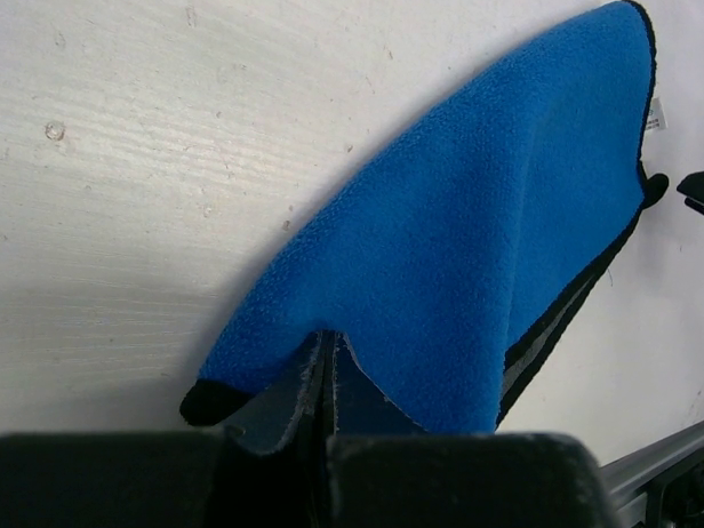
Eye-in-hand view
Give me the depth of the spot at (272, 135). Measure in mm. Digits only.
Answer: 137
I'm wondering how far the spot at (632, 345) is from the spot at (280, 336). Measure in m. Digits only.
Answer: 0.296
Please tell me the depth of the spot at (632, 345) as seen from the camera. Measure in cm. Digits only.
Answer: 32.0
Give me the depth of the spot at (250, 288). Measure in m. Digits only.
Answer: 0.137
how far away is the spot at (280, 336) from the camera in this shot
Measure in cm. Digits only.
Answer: 13.2
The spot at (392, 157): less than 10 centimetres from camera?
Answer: No
